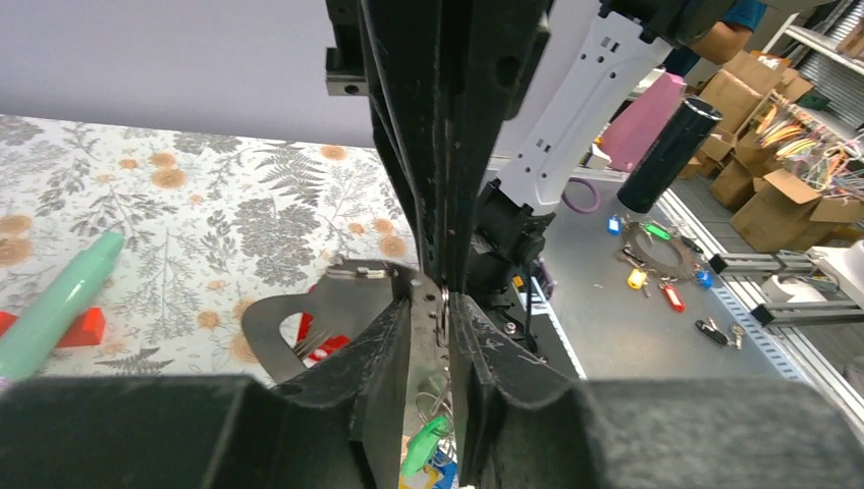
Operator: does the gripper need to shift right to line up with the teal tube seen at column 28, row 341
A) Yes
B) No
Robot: B
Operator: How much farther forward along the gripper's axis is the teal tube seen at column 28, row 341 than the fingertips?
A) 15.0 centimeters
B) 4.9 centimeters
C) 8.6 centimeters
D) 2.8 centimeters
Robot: C
